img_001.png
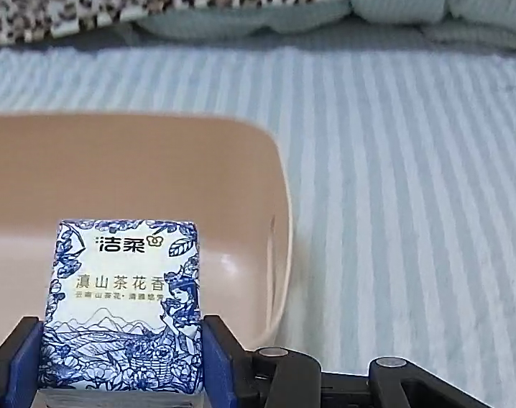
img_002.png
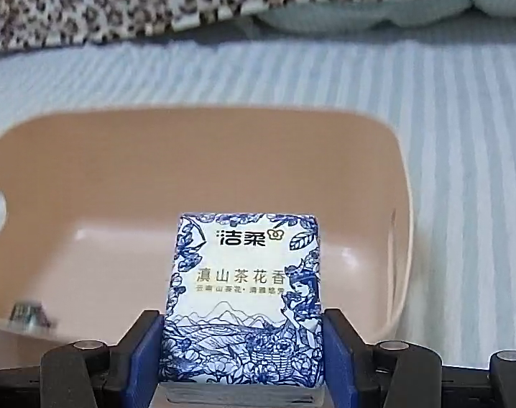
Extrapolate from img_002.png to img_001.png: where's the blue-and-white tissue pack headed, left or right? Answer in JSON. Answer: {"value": "left"}
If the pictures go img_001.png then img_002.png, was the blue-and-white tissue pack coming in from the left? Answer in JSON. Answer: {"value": "yes"}
